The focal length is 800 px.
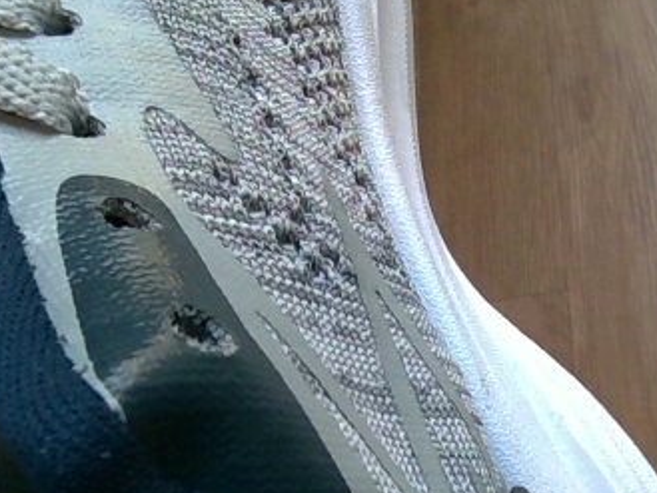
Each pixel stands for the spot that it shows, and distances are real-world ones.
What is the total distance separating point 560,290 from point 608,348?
52 millimetres

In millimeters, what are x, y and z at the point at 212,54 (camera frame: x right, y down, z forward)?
(-14, -23, 102)

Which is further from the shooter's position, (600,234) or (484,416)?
(600,234)

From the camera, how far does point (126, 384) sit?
0.063 metres

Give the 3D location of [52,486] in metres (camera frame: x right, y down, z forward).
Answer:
(-0.020, 0.018, 0.060)

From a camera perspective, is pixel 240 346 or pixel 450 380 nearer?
pixel 240 346

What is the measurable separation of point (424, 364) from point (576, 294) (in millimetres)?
434

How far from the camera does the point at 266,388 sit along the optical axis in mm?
69

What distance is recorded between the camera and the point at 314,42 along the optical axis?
0.407 ft

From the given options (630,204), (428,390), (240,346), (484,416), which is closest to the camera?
(240,346)

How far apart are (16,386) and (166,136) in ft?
0.109

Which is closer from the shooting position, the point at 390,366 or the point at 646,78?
the point at 390,366

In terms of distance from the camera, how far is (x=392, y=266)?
10.7cm

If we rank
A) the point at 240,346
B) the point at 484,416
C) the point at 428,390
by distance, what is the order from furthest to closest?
the point at 484,416, the point at 428,390, the point at 240,346

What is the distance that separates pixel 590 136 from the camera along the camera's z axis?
0.542m

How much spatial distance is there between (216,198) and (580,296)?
45.2 cm

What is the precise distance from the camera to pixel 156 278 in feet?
0.229

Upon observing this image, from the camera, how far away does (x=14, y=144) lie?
0.077 m

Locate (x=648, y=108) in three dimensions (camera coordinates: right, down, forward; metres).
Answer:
(0.216, -0.094, 0.528)

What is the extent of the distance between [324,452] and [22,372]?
0.025 meters

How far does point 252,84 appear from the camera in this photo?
10.4cm

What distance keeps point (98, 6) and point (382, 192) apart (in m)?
0.047

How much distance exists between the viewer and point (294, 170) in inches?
3.85
